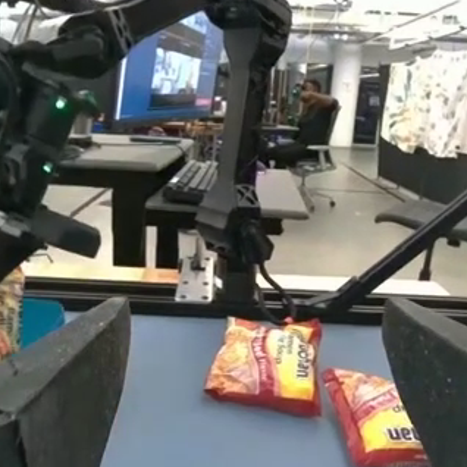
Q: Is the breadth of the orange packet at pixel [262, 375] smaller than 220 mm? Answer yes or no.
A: yes
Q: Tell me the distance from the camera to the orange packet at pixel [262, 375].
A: 467 mm
